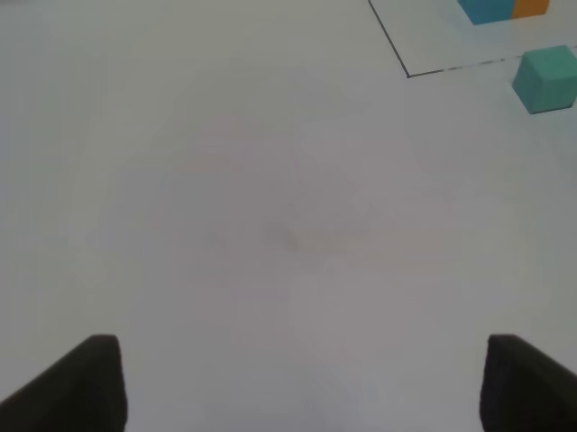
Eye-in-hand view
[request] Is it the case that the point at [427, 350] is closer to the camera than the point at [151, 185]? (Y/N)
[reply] Y
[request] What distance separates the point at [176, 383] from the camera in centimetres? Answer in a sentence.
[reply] The camera is 35.2 cm from the point at [176, 383].
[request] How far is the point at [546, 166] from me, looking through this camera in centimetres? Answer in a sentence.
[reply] I'd say 46.0 cm.
